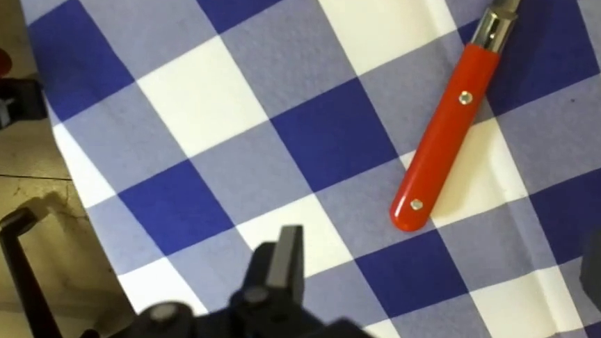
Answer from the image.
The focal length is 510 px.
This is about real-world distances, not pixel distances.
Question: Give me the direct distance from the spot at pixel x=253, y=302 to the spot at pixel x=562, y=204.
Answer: Around 17.4 cm.

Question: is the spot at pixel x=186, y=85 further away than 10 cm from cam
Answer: Yes.

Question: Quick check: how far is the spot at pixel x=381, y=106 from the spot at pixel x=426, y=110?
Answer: Around 1.9 cm.

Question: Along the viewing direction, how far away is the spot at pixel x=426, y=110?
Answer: Around 21.9 cm.

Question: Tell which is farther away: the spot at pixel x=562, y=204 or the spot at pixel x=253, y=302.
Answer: The spot at pixel x=562, y=204.

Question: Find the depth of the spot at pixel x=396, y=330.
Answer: Around 27.0 cm.

